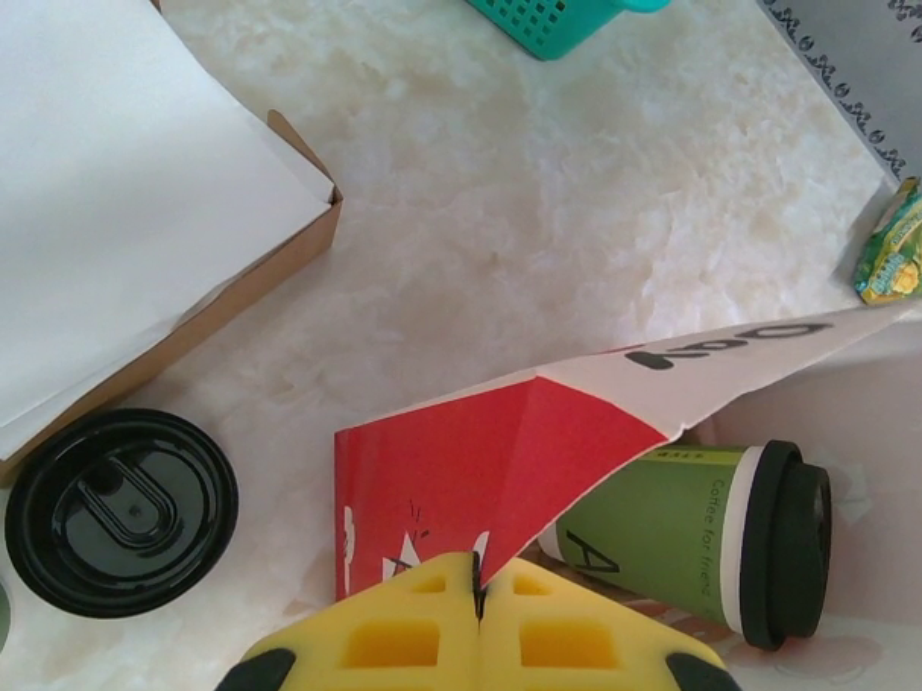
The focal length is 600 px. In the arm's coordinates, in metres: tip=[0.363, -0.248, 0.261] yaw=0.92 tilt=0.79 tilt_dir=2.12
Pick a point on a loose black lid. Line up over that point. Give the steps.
Loose black lid: at (122, 509)
Going straight down, the gripper lands at: (317, 549)
Offset right in the image ≈ -0.091 m
Offset up in the image ≈ 0.017 m
Image right, in the arm's axes = (cos(yaw), sin(yaw)) = (cos(0.92), sin(0.92)) = (0.606, 0.796)
Image up, in the arm's axes = (-sin(yaw), cos(yaw)) = (-0.796, 0.606)
Move = offset right · image right + offset up · image up = -0.091 · (0.606, 0.796) + 0.017 · (-0.796, 0.606) = (-0.069, -0.062) m
Target = tip + move = (0.363, -0.248) + (-0.069, -0.062) = (0.294, -0.310) m
Distance to move = √((-0.069)² + (-0.062)²) = 0.093 m
Lined up already (within 0.02 m)? 0.093 ≥ 0.02, so no
